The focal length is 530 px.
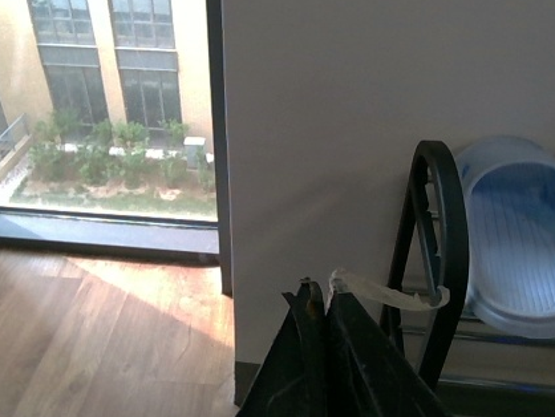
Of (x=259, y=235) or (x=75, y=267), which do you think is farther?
(x=75, y=267)

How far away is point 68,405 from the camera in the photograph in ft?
2.74

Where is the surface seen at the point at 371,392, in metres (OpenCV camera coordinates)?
(0.012, 0.024, 0.070)

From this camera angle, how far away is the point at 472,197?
0.45m

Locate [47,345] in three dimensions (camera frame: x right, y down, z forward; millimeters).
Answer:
(-397, 236, 915)

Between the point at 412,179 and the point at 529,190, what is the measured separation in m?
0.10

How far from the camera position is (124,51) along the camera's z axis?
88.3 centimetres

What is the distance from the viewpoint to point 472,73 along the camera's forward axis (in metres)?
0.47

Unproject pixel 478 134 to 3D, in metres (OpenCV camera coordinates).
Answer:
(0.193, -0.071, 0.507)

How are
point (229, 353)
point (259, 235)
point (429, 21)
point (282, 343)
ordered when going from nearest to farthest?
point (282, 343) < point (429, 21) < point (259, 235) < point (229, 353)

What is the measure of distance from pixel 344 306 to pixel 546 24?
0.45 meters

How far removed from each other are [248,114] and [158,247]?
0.63 metres

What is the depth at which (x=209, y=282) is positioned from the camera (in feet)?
3.45

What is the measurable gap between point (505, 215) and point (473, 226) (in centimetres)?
3.4

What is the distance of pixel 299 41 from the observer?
0.46m

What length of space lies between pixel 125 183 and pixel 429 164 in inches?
31.06

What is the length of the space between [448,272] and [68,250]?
0.91 meters

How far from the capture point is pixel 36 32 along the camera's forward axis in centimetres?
87.4

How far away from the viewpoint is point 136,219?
1.14 meters

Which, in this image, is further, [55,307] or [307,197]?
[55,307]

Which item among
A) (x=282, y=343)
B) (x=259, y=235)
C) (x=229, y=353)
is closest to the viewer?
(x=282, y=343)

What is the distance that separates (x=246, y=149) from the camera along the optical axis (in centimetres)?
53.6

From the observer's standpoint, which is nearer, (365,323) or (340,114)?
(365,323)
